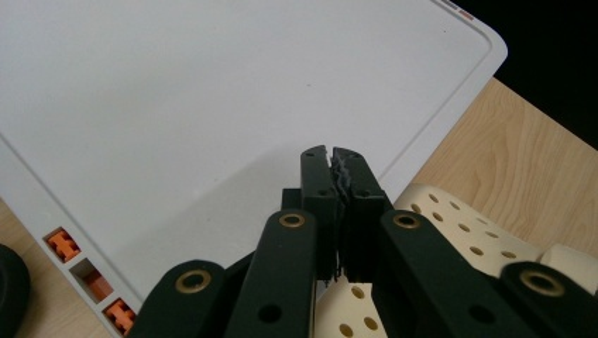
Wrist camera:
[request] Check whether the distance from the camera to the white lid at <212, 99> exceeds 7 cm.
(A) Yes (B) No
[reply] A
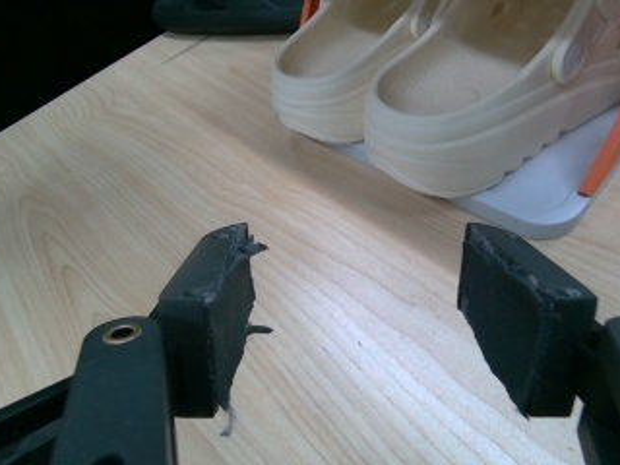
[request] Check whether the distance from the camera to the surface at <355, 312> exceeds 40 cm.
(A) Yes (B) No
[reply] B
